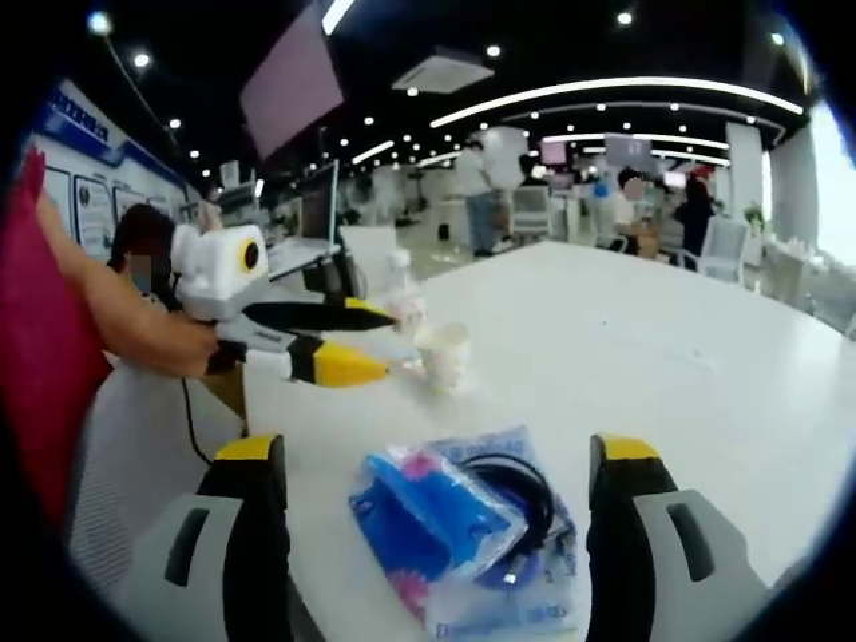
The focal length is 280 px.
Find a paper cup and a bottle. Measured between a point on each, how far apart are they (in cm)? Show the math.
Paper cup: pixel (442, 344), depth ≈ 35.9 cm
Bottle: pixel (405, 300), depth ≈ 39.2 cm
Difference in the image plane ≈ 7.6 cm
Depth difference = 39.2 - 35.9 = 3.3 cm
Straight-line distance = sqrt(difference in the image plane^2 + depth difference^2) = sqrt(7.6^2 + 3.3^2) = 8.3 cm
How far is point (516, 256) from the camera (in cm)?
96.9
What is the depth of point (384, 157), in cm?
469.6
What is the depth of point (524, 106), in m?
3.961
